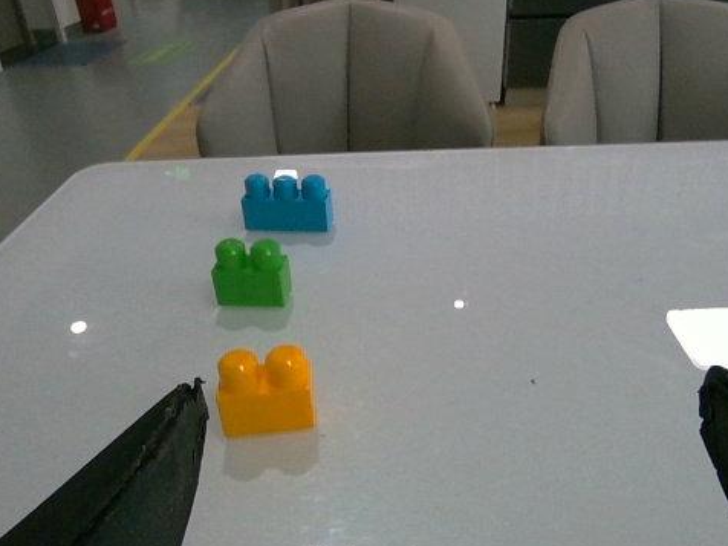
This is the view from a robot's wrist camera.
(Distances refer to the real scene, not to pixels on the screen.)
the spot at (x=572, y=32) ↔ the spot at (x=456, y=61) distance - 9.0 in
nearer of the spot at (x=147, y=295) and the spot at (x=496, y=346) - the spot at (x=496, y=346)
measured distance the spot at (x=118, y=474) to the spot at (x=496, y=346) - 17.6 in
the spot at (x=118, y=474) depth - 3.0 in
larger camera distance the spot at (x=63, y=227) or the spot at (x=572, y=32) - the spot at (x=572, y=32)
